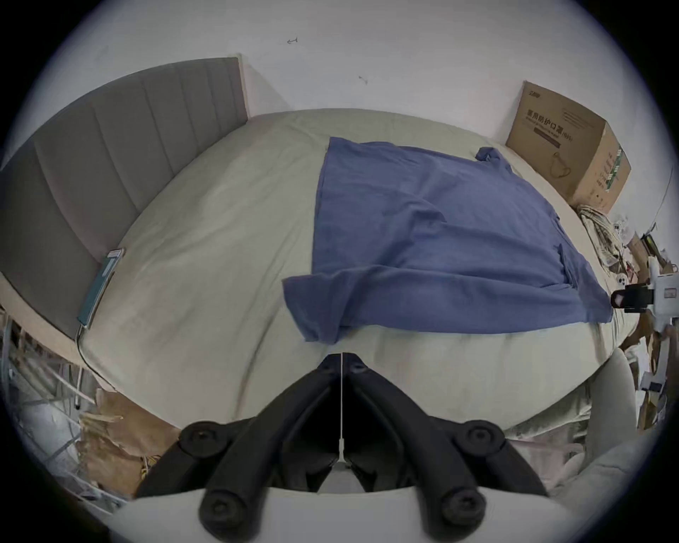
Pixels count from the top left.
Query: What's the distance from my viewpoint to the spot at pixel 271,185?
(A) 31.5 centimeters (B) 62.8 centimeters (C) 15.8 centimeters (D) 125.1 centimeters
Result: (A)
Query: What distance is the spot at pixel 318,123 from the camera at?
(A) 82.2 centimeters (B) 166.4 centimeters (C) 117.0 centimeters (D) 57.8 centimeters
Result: (D)
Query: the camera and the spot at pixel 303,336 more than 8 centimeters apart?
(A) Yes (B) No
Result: (A)
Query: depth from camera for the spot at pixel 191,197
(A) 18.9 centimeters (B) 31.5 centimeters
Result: (B)
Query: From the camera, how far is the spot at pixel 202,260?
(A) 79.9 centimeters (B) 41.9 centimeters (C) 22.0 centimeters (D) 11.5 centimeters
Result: (C)
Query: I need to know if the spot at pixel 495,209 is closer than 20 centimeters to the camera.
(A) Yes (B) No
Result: (B)
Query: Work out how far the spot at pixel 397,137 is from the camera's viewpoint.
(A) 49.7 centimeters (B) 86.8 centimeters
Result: (A)
